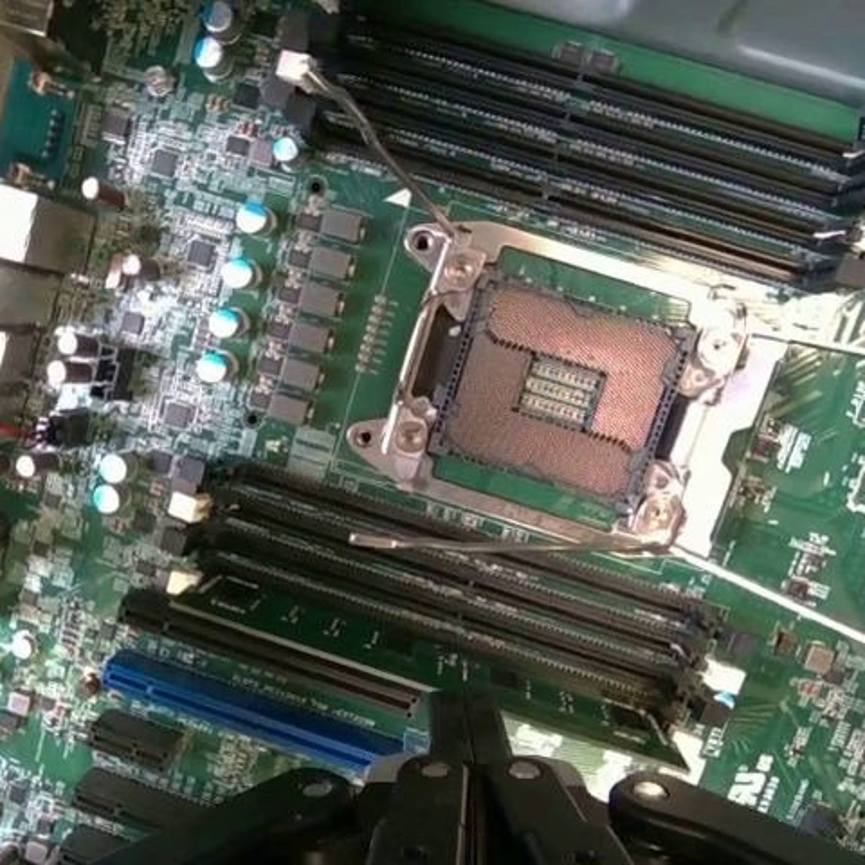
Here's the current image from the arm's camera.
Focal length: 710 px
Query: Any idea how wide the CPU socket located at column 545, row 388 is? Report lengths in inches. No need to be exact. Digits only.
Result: 3
